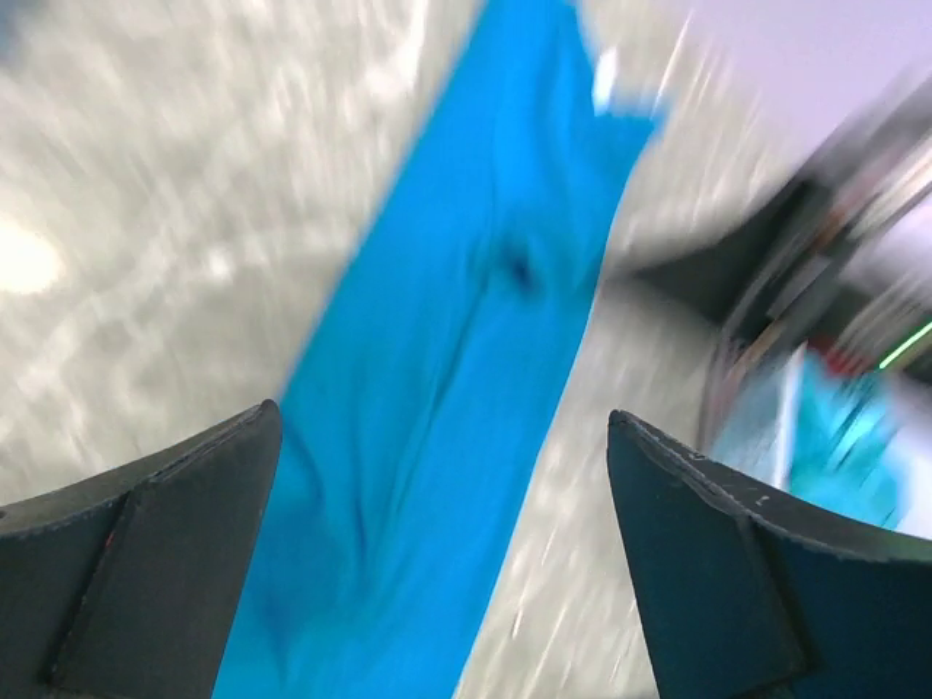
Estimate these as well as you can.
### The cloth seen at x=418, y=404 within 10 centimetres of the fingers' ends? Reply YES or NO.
NO

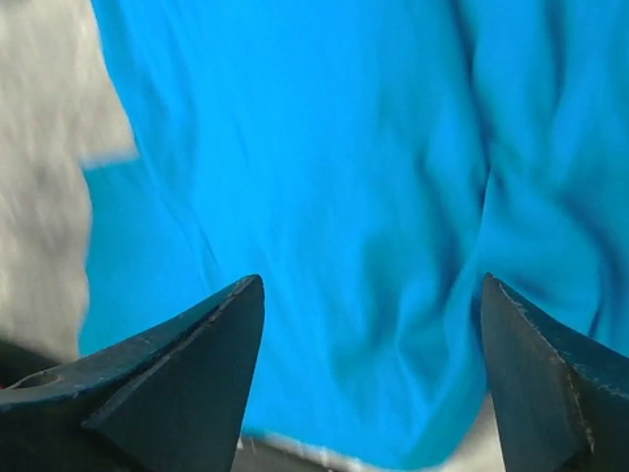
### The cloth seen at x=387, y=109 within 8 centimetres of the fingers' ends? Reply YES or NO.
NO

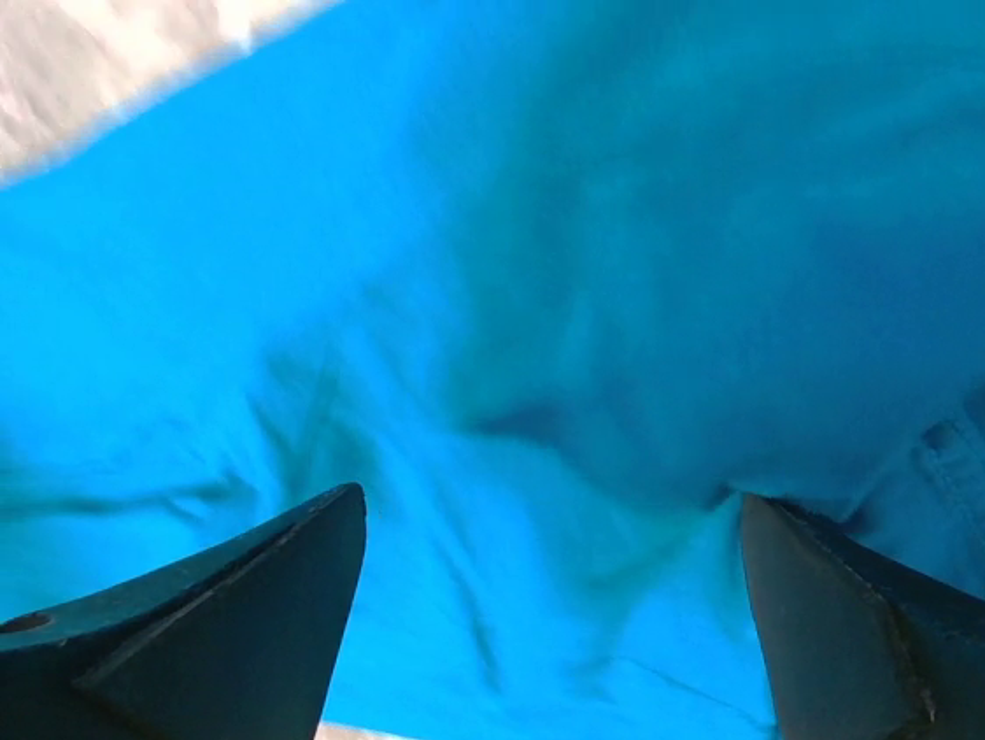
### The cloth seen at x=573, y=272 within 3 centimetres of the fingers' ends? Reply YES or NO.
NO

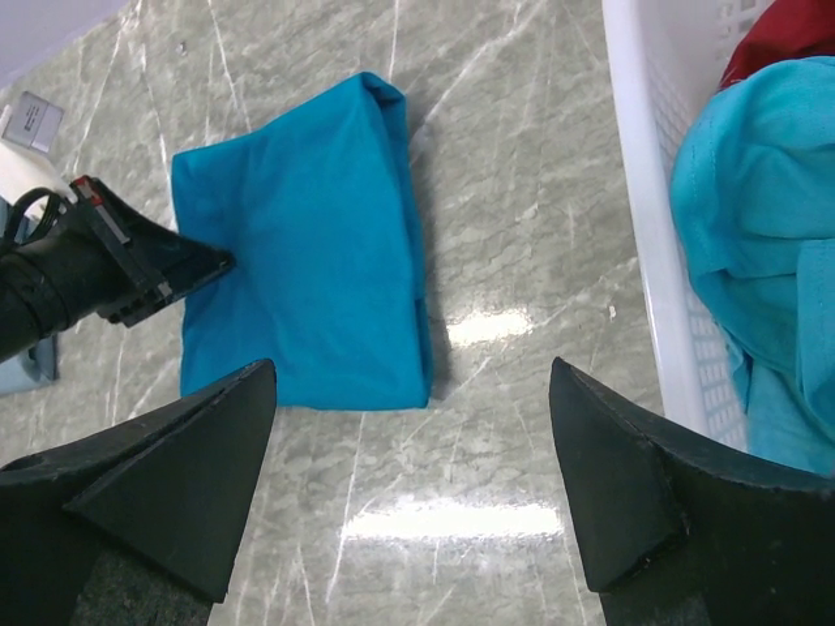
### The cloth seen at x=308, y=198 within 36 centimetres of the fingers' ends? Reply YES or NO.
YES

